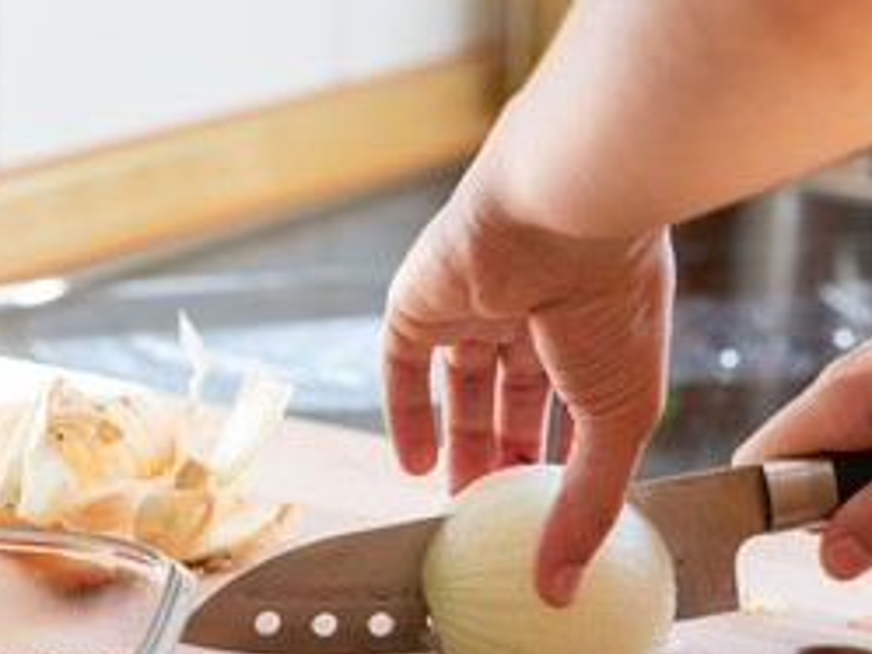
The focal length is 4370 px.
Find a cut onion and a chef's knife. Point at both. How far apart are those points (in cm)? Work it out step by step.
Cut onion: pixel (513, 606), depth: about 132.4 cm
Chef's knife: pixel (681, 508), depth: about 136.0 cm
Difference in the image plane: about 5.9 cm
Depth difference = 136.0 - 132.4 = 3.6 cm
Distance = sqrt(difference in the image plane^2 + depth difference^2) = sqrt(5.9^2 + 3.6^2) = 6.9 cm
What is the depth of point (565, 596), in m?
1.307
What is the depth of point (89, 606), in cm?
126.7
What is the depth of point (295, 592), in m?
1.337
